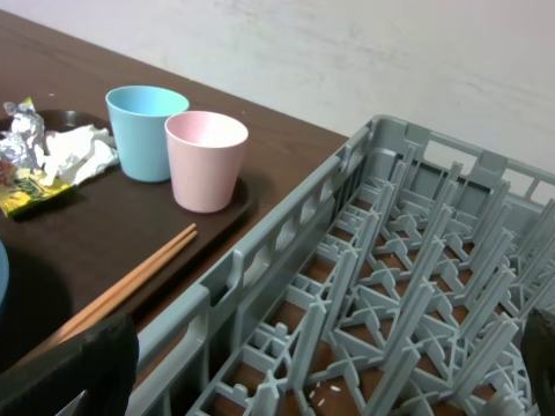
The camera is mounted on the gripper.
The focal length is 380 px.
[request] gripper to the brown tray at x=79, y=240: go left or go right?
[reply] Left
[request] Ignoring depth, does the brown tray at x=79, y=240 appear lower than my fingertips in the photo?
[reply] No
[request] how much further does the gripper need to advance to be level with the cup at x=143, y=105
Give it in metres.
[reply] About 0.33 m
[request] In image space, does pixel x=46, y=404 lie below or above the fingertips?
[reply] Below
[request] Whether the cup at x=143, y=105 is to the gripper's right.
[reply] No
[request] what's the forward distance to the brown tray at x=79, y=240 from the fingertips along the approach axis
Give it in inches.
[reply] About 8 in
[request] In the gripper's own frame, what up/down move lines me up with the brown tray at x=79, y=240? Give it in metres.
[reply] 0.09 m down
